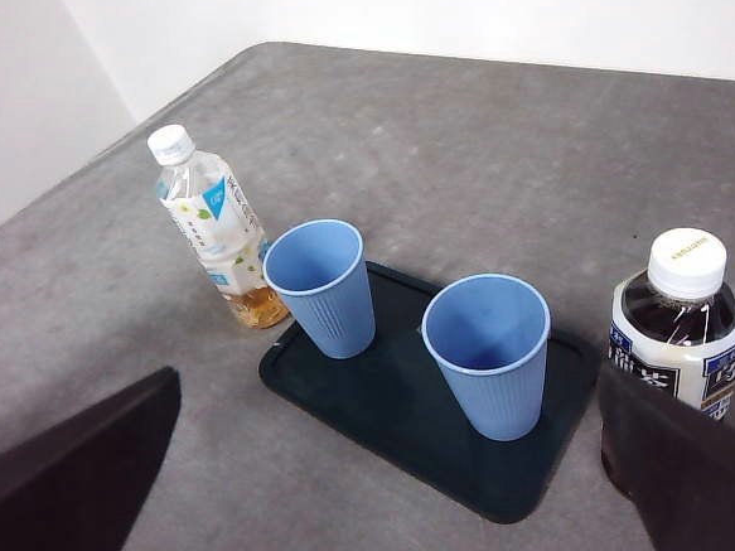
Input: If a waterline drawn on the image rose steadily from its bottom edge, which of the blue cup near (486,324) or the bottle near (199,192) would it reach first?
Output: The blue cup.
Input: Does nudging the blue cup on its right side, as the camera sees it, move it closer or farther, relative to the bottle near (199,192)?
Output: Closer.
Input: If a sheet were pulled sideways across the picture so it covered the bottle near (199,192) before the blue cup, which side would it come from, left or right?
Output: Left.
